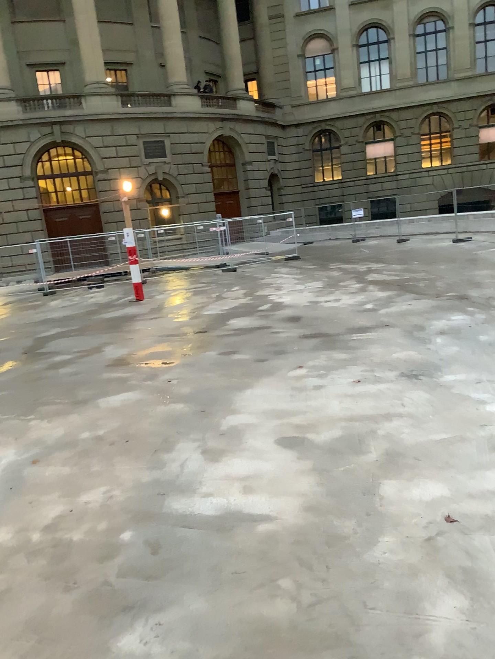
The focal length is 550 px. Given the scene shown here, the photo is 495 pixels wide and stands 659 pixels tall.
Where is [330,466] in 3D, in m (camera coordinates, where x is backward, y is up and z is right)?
(-3.87, -1.02, 0.59)

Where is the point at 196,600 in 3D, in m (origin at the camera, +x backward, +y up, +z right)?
(-2.74, -1.39, -0.25)

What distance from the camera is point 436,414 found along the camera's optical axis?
444 centimetres

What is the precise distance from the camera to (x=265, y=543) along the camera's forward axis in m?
3.12

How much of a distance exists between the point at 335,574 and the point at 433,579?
48 cm

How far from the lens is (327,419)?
4.63 meters

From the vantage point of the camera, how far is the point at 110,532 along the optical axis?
3.41m

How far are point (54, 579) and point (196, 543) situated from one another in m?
0.80

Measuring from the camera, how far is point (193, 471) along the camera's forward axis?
4.06m

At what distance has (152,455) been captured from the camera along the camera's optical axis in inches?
173

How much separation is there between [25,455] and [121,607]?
2.27 metres

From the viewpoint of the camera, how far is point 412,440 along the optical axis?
160 inches

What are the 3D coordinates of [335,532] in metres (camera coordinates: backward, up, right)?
(-3.13, -1.21, 0.51)

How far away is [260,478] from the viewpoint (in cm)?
383

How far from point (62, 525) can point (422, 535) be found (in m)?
2.24

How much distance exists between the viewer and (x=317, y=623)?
250cm
